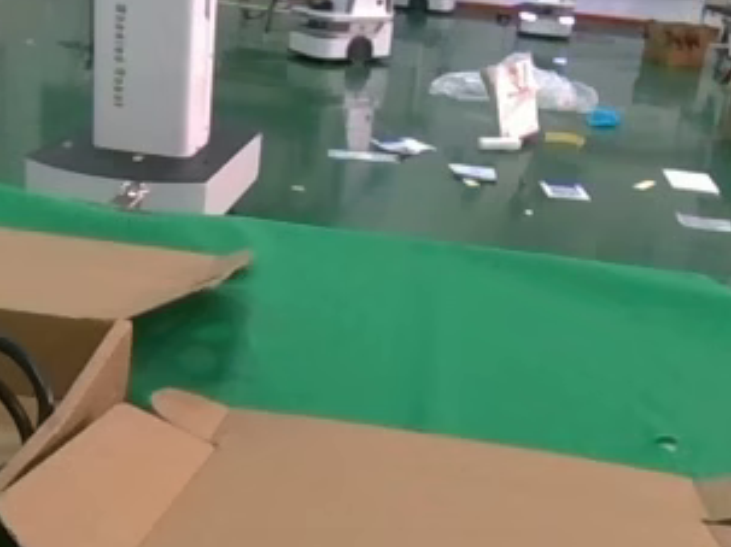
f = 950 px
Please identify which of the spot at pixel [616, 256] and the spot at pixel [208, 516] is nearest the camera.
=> the spot at pixel [208, 516]
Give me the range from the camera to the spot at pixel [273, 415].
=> 51 cm
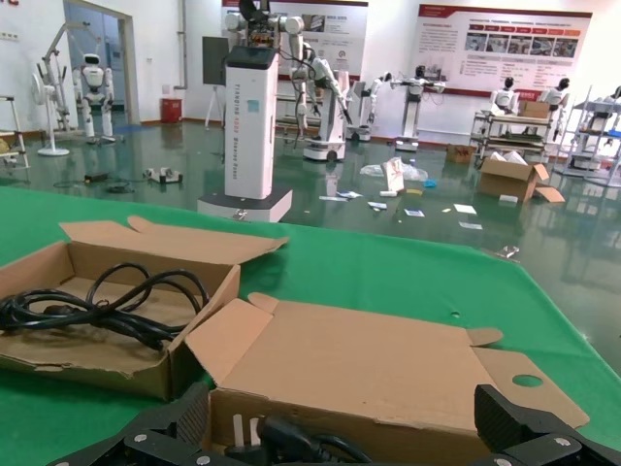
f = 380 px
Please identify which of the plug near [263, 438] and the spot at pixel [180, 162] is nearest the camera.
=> the plug near [263, 438]
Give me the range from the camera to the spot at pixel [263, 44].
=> 246 cm
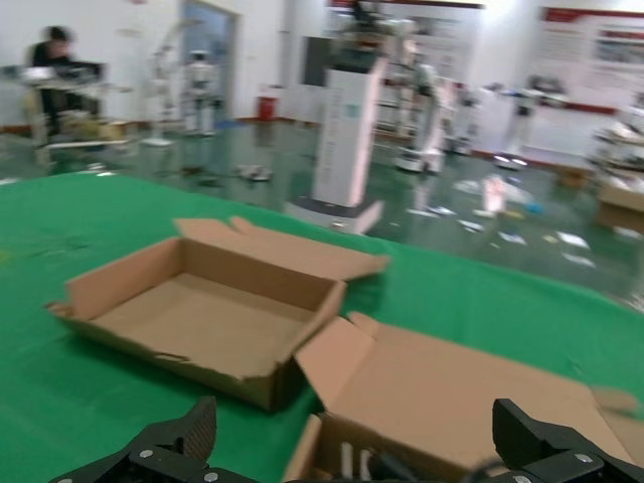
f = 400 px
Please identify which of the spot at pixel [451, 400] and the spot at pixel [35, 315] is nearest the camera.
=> the spot at pixel [451, 400]
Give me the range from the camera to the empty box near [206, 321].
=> 47 cm
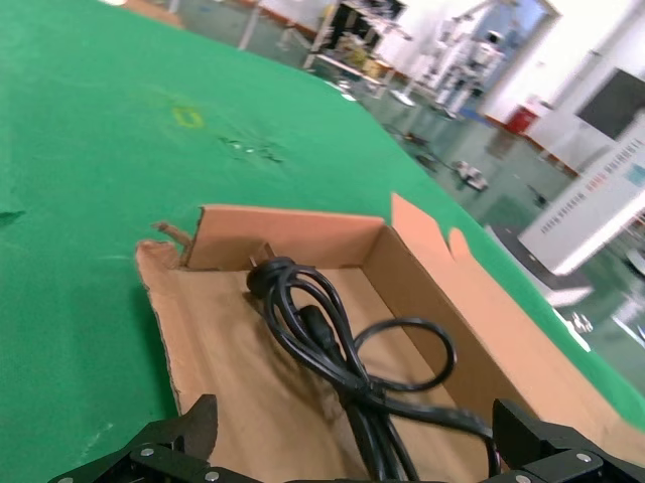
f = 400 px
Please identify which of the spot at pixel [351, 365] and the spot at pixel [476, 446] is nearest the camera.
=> the spot at pixel [351, 365]
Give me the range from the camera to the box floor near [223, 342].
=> 25 cm
